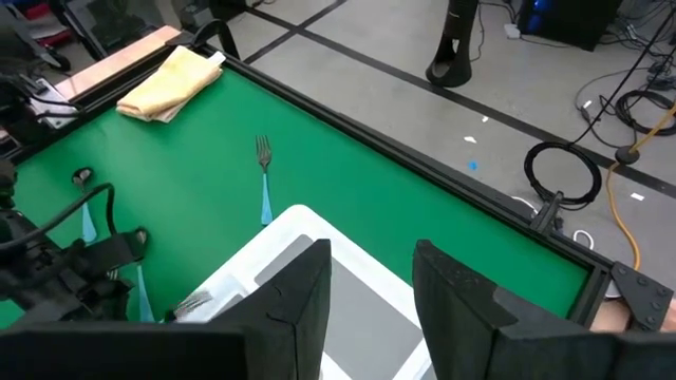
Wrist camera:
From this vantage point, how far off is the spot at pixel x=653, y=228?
~1.319m
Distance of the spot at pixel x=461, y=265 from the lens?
~0.085m
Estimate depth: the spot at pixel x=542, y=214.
~0.449m
